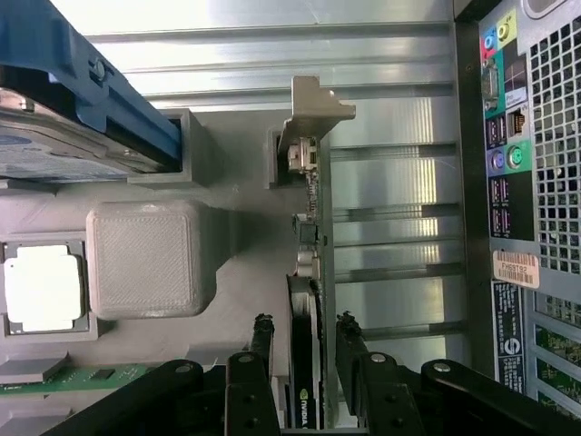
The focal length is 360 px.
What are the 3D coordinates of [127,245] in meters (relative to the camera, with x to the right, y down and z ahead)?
(-0.038, 0.006, 0.083)

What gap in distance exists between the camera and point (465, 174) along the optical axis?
0.714ft

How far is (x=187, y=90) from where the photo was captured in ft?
0.749

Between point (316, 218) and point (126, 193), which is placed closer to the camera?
point (316, 218)

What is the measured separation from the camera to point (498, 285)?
220mm

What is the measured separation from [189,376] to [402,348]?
7.06 inches

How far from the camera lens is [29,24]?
0.070 metres

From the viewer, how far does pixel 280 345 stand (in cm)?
22.7

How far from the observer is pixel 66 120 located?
0.094m

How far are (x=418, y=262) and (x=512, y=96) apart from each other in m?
0.110

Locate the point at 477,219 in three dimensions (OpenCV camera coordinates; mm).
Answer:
(115, -2, 219)

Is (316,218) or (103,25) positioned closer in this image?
(316,218)

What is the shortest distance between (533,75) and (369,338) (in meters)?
0.175

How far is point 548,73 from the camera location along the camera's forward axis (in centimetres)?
16.8

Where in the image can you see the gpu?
(305,385)

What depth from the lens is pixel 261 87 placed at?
23.0 centimetres

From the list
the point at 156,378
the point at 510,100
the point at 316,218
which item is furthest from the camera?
the point at 510,100

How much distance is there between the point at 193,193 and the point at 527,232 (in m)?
0.190
